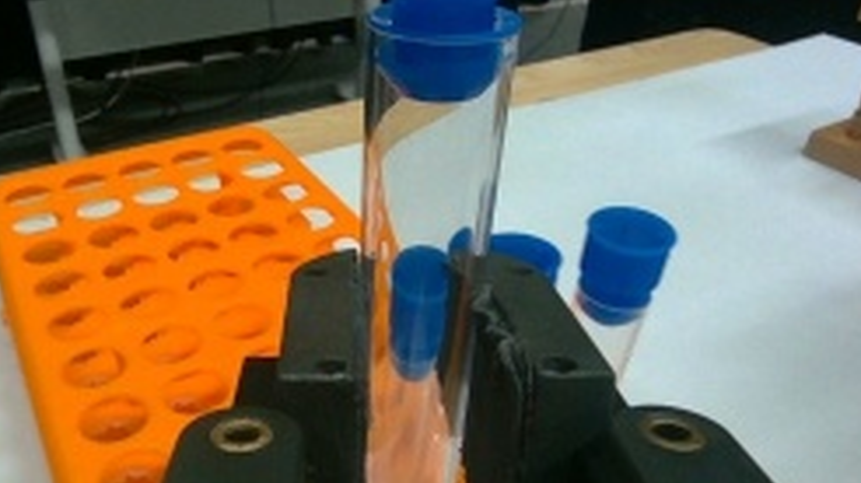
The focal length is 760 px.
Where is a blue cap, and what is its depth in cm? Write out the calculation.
Pixel: (631, 236)
Edges: (612, 324), (636, 208)
Size in the image = √((636 − 612)² + (324 − 208)²) = 118 px
Real size ≈ 2.3 cm
Distance = focal length × real size ÷ size in the image = 760 × 2.3 ÷ 118 = 14.8 cm
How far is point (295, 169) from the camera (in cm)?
31.3
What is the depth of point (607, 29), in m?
1.512
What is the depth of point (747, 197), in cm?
39.2
